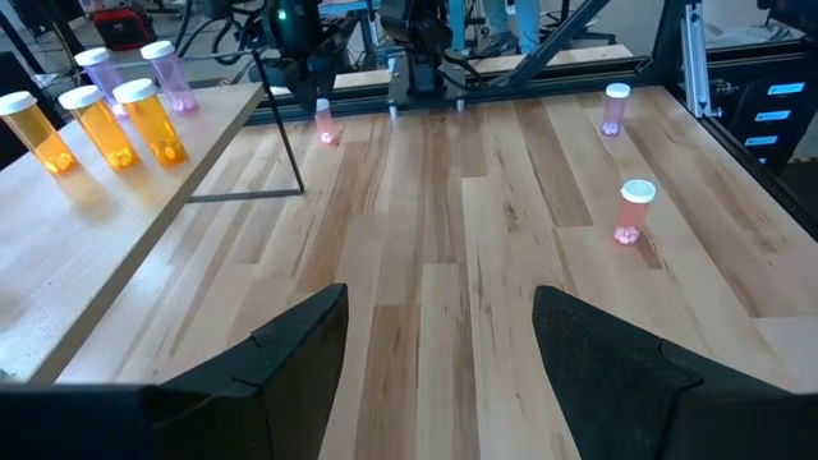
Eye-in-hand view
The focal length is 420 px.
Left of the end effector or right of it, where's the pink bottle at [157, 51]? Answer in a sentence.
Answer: The side of the gripper that the pink bottle at [157, 51] is on is the left.
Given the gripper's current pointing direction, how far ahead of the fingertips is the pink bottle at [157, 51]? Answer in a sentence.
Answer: Only counting the approach direction, the pink bottle at [157, 51] is forward of the fingertip plane by 31.1 centimeters.
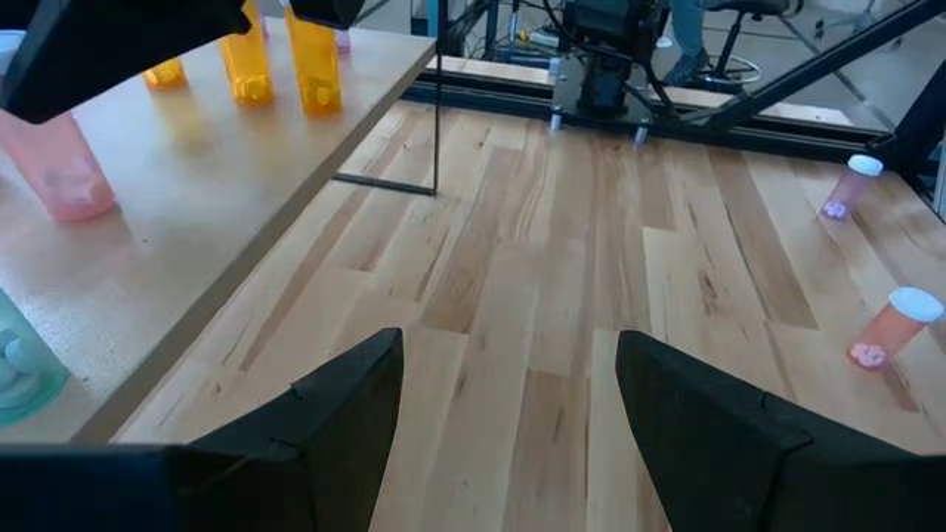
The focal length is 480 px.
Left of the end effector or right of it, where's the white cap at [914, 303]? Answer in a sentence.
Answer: The side of the gripper that the white cap at [914, 303] is on is the right.
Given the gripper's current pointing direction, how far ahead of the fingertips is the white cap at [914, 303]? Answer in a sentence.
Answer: Only counting the approach direction, the white cap at [914, 303] is forward of the fingertip plane by 19.0 centimeters.
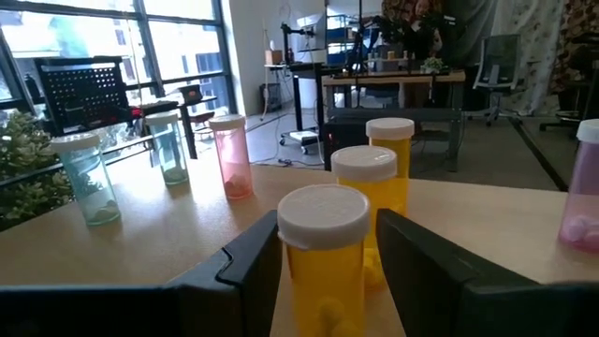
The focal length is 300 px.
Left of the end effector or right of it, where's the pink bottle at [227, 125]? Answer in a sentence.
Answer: The side of the gripper that the pink bottle at [227, 125] is on is the left.
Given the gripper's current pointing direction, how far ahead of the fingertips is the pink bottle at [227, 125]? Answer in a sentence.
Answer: Only counting the approach direction, the pink bottle at [227, 125] is forward of the fingertip plane by 11.6 centimeters.
